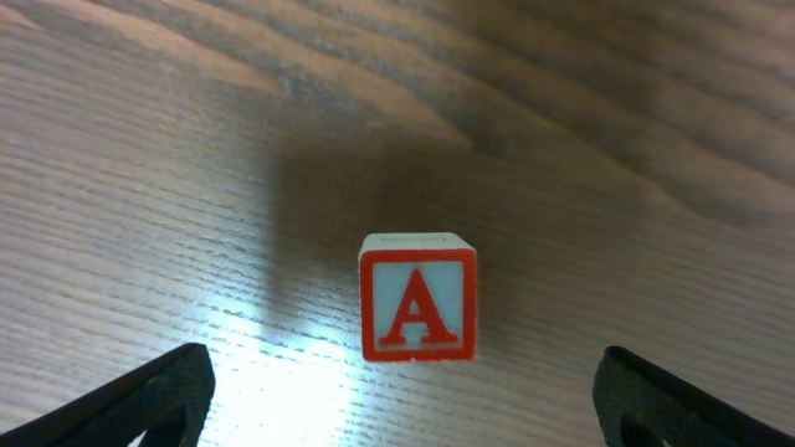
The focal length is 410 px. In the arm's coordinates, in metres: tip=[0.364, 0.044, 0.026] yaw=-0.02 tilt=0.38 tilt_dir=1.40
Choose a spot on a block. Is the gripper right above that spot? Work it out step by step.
Block: pixel (417, 266)
Going straight down, the gripper lands at: (395, 354)
Error right in the picture ≈ 0.006 m
Error up in the picture ≈ 0.022 m
Picture right, in the arm's axes = (cos(yaw), sin(yaw)) = (cos(-0.02), sin(-0.02)) = (1.000, -0.020)
Picture up, in the arm's axes = (-sin(yaw), cos(yaw)) = (0.020, 1.000)
Move = error right × picture right + error up × picture up = 0.006 × (1.000, -0.020) + 0.022 × (0.020, 1.000) = (0.006, 0.022) m
New position = tip + move = (0.364, 0.044) + (0.006, 0.022) = (0.370, 0.066) m
Length of the move = √(0.006² + 0.022²) = 0.023 m
Lined up (within 0.02 m)? 0.023 ≥ 0.02, so no
